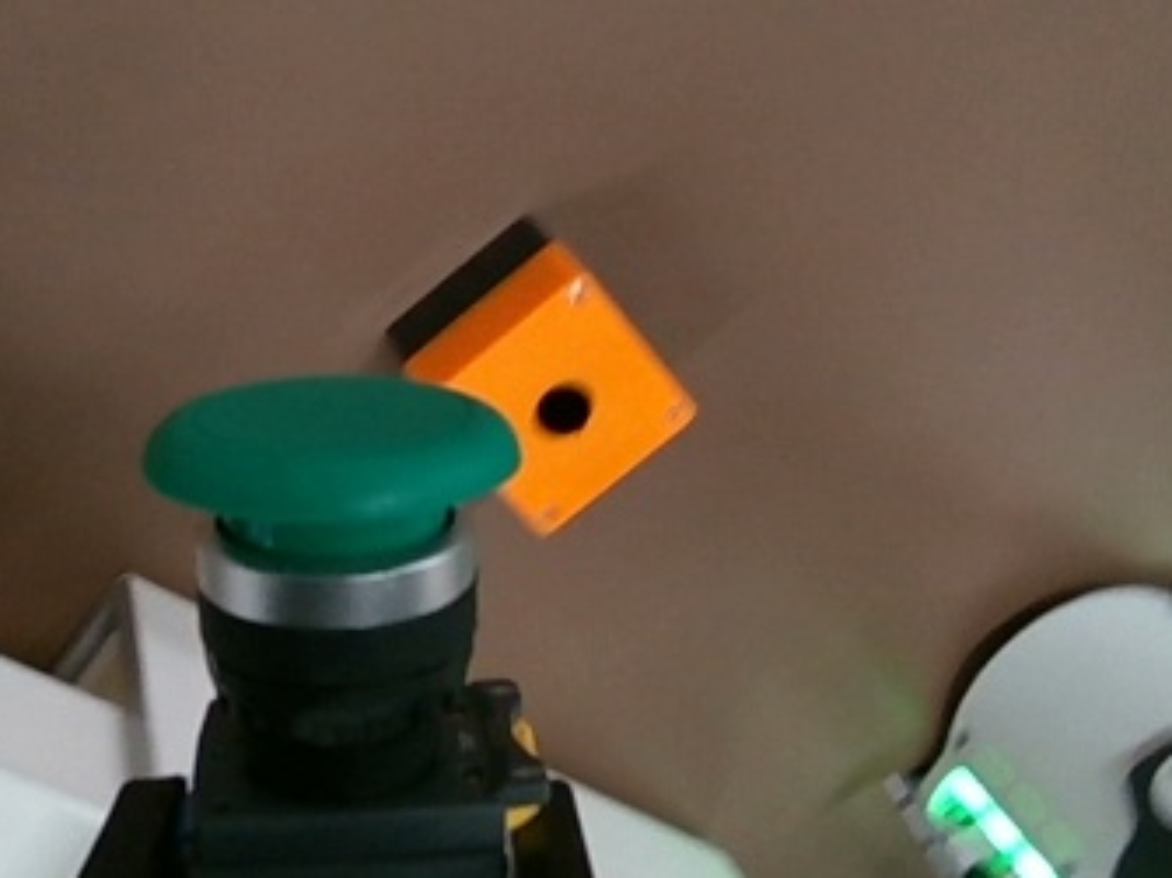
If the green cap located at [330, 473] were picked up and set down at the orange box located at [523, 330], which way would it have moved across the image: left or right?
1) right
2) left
1
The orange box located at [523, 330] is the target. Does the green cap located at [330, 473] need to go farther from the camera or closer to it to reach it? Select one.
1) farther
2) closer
1
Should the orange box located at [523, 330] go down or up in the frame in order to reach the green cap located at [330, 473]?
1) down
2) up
1
